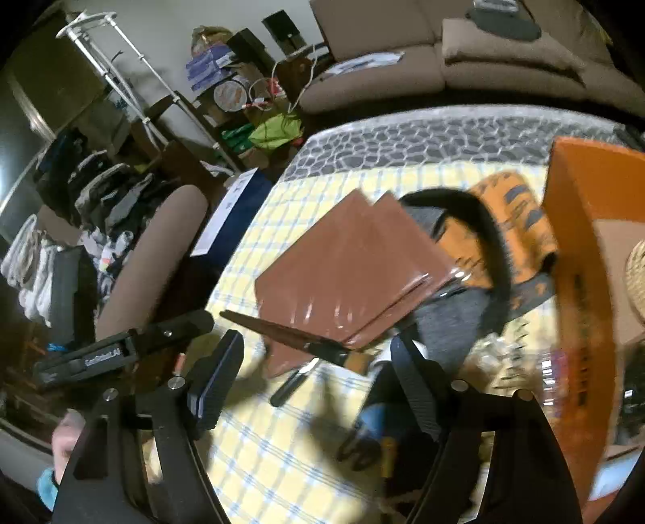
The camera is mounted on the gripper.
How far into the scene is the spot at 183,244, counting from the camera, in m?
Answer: About 0.732 m from the camera.
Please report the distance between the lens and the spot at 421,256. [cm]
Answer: Roughly 17.7 cm.
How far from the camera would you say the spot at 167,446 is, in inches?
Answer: The depth is 1.7 in.
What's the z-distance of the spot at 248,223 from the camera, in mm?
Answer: It's 854 mm away.
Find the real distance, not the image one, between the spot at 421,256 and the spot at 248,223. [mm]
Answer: 765 mm or so.
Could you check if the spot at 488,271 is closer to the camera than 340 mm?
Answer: yes
